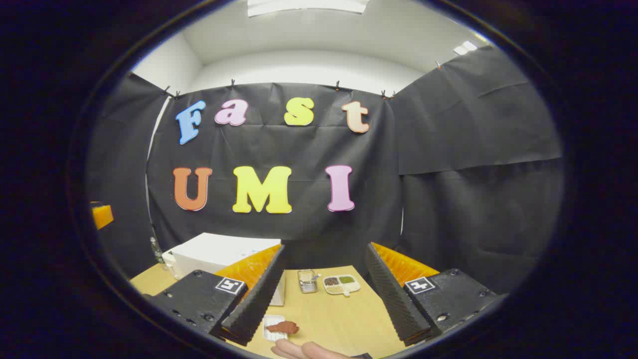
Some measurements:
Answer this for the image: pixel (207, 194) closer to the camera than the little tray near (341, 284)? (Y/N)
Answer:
N.
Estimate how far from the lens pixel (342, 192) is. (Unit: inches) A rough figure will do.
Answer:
I'd say 36 in.
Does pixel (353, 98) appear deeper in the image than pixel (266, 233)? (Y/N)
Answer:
Y.
